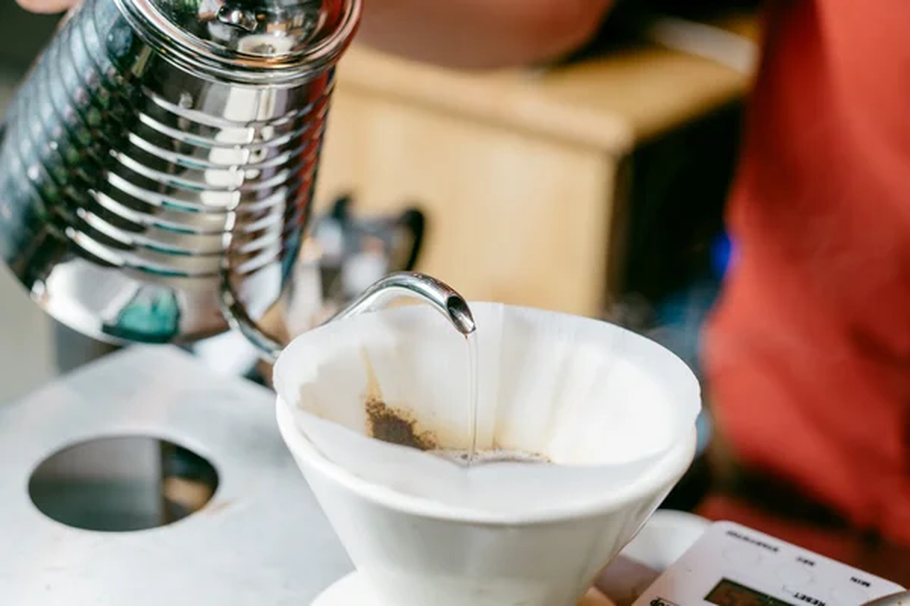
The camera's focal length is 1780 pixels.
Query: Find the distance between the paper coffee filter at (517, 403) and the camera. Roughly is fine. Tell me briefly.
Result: The depth of the paper coffee filter at (517, 403) is 0.50 m.
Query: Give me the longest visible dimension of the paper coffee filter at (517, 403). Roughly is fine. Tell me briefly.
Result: Physically, the paper coffee filter at (517, 403) is about 0.12 m in length.
